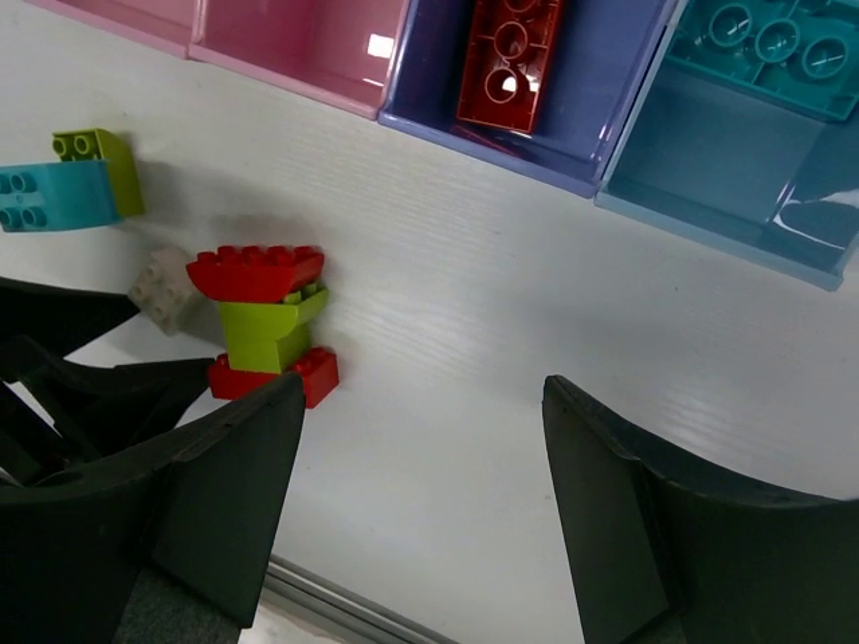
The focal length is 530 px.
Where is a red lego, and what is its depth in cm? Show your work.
Position in the image: (512, 43)
Edge pixels: (467, 52), (548, 67)
Size in the image = √((548 - 467)² + (67 - 52)²) = 82 px
Actual size ≈ 3.2 cm
Distance from the camera = focal length · actual size / size in the image = 530 · 3.2 / 82 = 20.7 cm
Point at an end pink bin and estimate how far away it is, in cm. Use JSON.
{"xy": [326, 50], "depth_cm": 23.9}
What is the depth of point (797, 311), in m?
0.222
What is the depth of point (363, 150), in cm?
25.4
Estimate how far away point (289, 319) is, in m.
0.261
